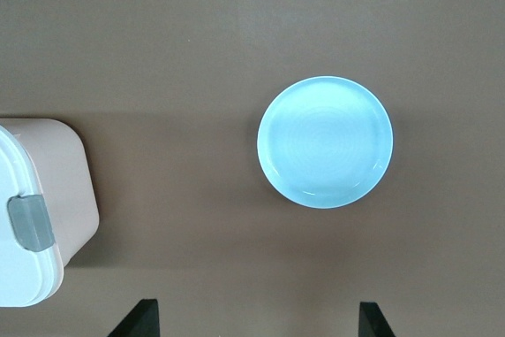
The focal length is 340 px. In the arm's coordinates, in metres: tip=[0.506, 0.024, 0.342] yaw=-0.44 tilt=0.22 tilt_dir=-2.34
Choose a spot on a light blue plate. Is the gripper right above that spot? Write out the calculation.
Light blue plate: at (324, 139)
Going straight down, the gripper lands at: (291, 151)
Offset right in the image: about 0.046 m
Offset up in the image: about 0.016 m
Image right, in the arm's axes = (cos(yaw), sin(yaw)) = (cos(-0.44), sin(-0.44)) = (0.905, -0.426)
Image up, in the arm's axes = (-sin(yaw), cos(yaw)) = (0.426, 0.905)
Move = offset right * image right + offset up * image up = 0.046 * (0.905, -0.426) + 0.016 * (0.426, 0.905) = (0.048, -0.005) m
Goal = tip + move = (0.506, 0.024) + (0.048, -0.005) = (0.554, 0.019) m
Distance to move = sqrt(0.048^2 + (-0.005)^2) = 0.048 m
Lined up (within 0.02 m)? 0.048 >= 0.02, so no
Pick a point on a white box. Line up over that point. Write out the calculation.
White box: at (48, 202)
Going straight down, the gripper lands at: (291, 151)
Offset right in the image: about -0.276 m
Offset up in the image: about -0.031 m
Image right, in the arm's axes = (cos(yaw), sin(yaw)) = (cos(-0.44), sin(-0.44)) = (0.905, -0.426)
Image up, in the arm's axes = (-sin(yaw), cos(yaw)) = (0.426, 0.905)
Move = offset right * image right + offset up * image up = -0.276 * (0.905, -0.426) + (-0.031) * (0.426, 0.905) = (-0.263, 0.090) m
Goal = tip + move = (0.506, 0.024) + (-0.263, 0.090) = (0.243, 0.114) m
Distance to move = sqrt((-0.263)^2 + 0.090^2) = 0.278 m
Already lined up (within 0.02 m)? 0.278 >= 0.02, so no
